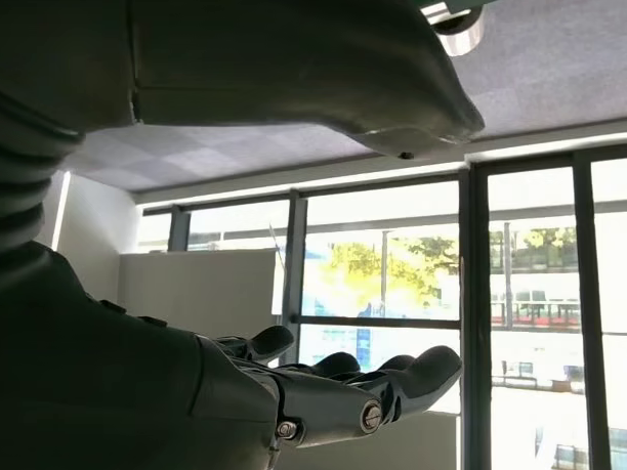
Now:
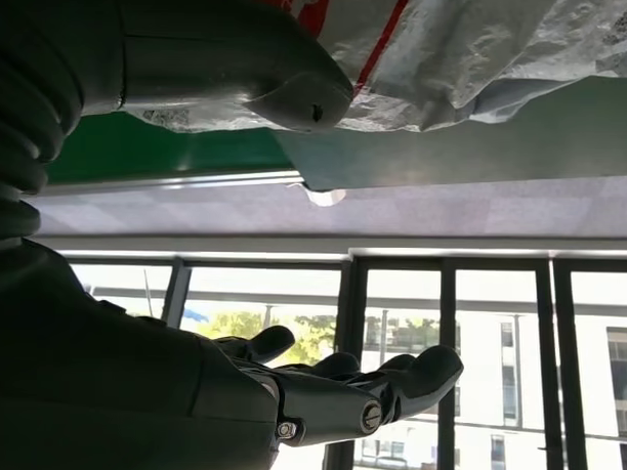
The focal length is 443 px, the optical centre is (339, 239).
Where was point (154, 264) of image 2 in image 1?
[273, 200]
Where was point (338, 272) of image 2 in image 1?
[456, 184]
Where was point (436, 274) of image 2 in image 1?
[568, 172]
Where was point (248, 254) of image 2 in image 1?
[360, 176]
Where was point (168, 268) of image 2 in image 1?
[286, 202]
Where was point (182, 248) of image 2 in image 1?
[296, 179]
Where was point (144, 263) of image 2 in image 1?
[264, 200]
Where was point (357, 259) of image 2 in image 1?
[474, 166]
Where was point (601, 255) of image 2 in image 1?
out of view
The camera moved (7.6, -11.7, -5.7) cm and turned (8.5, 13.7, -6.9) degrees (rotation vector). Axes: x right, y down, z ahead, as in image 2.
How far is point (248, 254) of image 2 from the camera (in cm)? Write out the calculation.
Same point in image 1: (360, 176)
Lens distortion: small
Corrected for the turn = (360, 176) rotated by (-8.5, -13.7, 6.9) degrees = (257, 238)
Parallax in y = 238 - 254 = -16 px
Pixels from centre = 238 - 239 = -1 px
Depth = (focal length * move down - pixels from centre * move ahead) / parallax = (443 * (-11.7) - (-1) * (-5.7)) / (-16) = (-5183.1 - 5.7) / (-16) = -5188.8 / (-16) = 324.3 cm
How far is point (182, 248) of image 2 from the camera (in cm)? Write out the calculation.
Same point in image 1: (296, 179)
Lens distortion: small
Corrected for the turn = (296, 179) rotated by (-8.5, -13.7, 6.9) degrees = (189, 232)
Parallax in y = 232 - 248 = -16 px
Pixels from centre = 232 - 239 = -7 px
Depth = (focal length * move down - pixels from centre * move ahead) / parallax = (443 * (-11.7) - (-7) * (-5.7)) / (-16) = (-5183.1 - 39.9) / (-16) = -5223 / (-16) = 326.4 cm
